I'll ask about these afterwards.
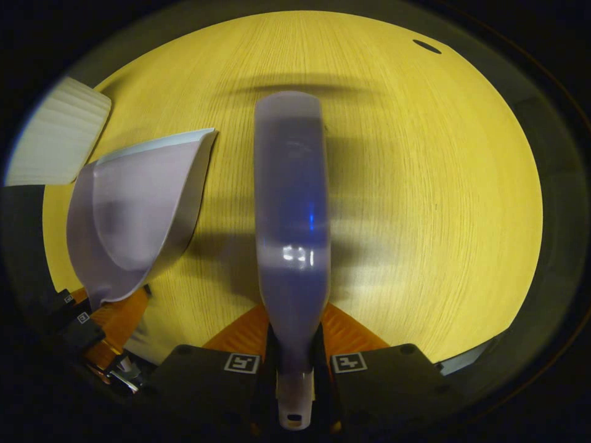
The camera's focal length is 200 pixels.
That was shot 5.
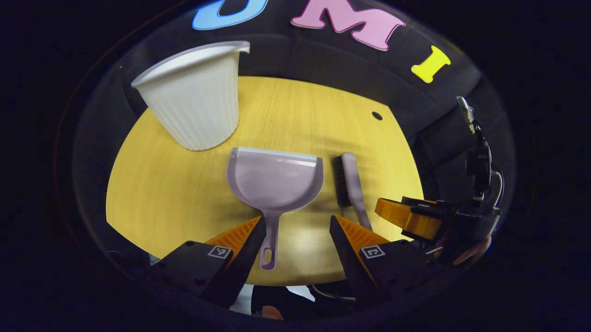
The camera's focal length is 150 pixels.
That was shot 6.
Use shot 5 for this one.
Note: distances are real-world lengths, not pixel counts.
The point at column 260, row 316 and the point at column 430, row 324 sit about 17.9 cm from each other.
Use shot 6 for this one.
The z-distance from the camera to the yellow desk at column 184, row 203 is 21.3 cm.
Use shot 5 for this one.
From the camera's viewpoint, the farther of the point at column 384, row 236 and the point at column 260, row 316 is the point at column 384, row 236.
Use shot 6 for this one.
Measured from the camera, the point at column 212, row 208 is 22.3 cm away.
